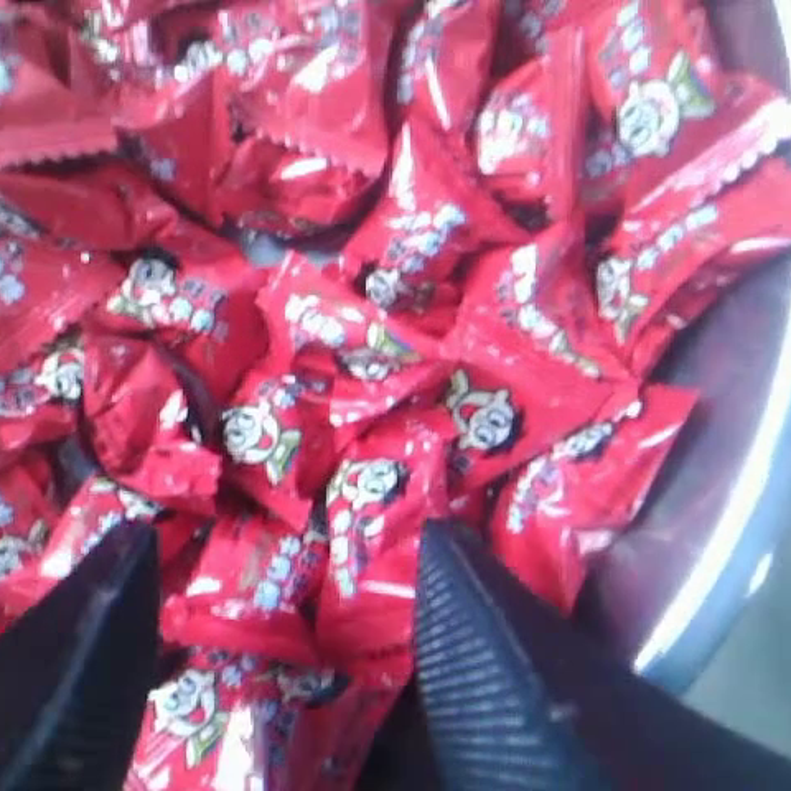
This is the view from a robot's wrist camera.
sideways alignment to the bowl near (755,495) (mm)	right by 69
